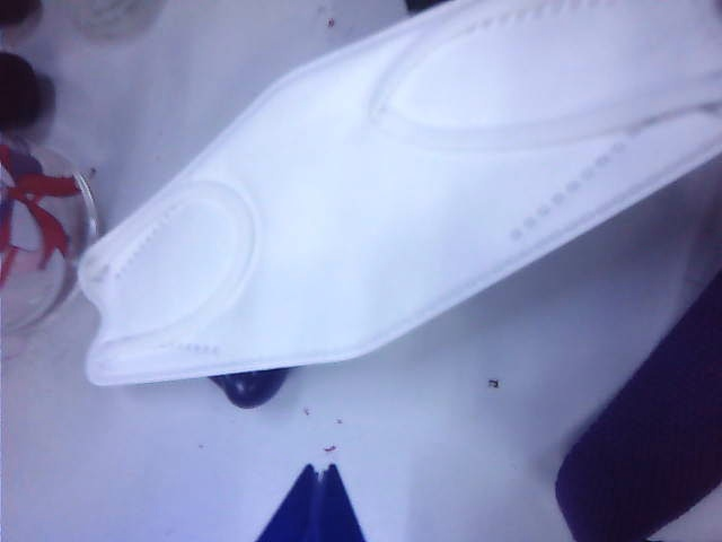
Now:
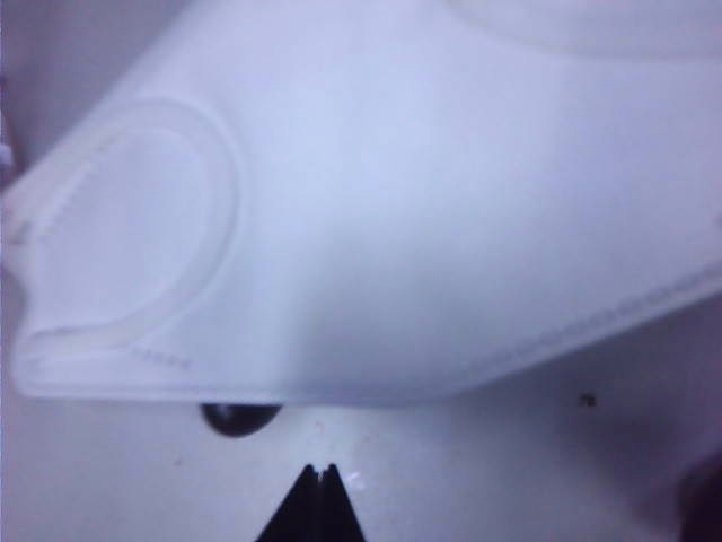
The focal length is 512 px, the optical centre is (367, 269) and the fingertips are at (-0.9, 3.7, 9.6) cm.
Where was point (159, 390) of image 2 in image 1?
[197, 369]
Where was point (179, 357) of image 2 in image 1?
[212, 345]
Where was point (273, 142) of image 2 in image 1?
[279, 205]
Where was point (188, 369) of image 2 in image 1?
[219, 352]
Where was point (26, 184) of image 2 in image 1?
[108, 239]
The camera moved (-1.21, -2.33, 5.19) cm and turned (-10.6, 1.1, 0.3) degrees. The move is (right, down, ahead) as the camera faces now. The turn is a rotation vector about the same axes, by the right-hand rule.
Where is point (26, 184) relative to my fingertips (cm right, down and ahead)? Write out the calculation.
In image 1: (108, 239)
Lens distortion: small
Corrected for the turn = (108, 239) rotated by (10.6, -1.1, -0.3) degrees = (87, 142)
Parallax in x = 87 - 26 = 61 px
Pixels from centre = 87 - 367 = -280 px
Depth = (focal length * move right - pixels from centre * move ahead) / parallax = (512 * (-1.21) - (-280) * 5.19) / 61 = (-619.52 - (-1453.2)) / 61 = 833.68 / 61 = 13.7 cm
Right of the camera = (x - centre x) * depth / focal length = (26 - 367) * 13.7 / 512 = -9.1 cm
Down from the camera = (y - centre y) * depth / focal length = (184 - 269) * 13.7 / 512 = -2.3 cm
From the fingertips = (right, down, depth) - fingertips = (-9.1, -2.3, 13.7) - (-0.9, 3.7, 9.6) = (-8.2, -6.0, 4.1) cm
Between the fingers? no
